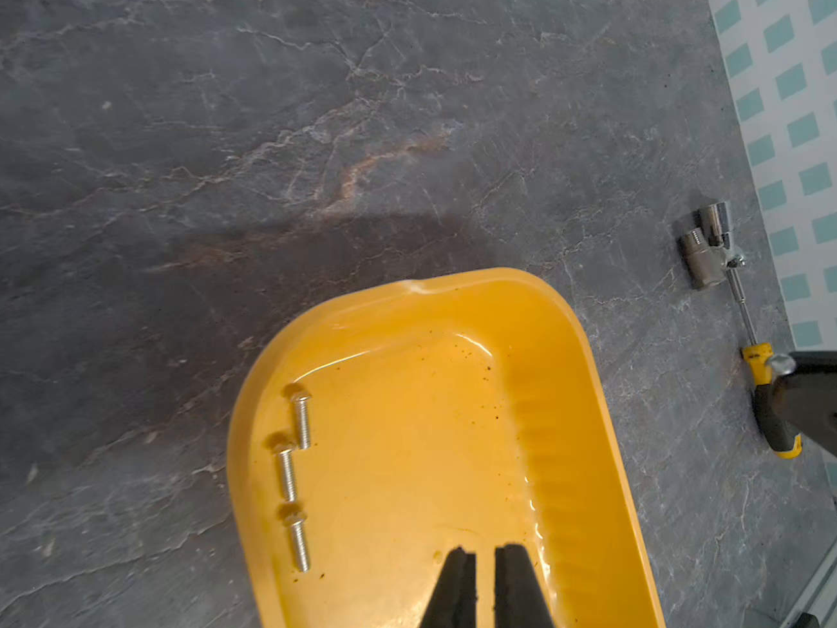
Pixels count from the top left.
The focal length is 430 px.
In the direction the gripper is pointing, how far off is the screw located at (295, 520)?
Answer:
70 millimeters
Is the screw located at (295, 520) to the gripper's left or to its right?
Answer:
left
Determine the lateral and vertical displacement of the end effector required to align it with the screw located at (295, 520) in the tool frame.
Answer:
79 millimeters left, 66 millimeters down
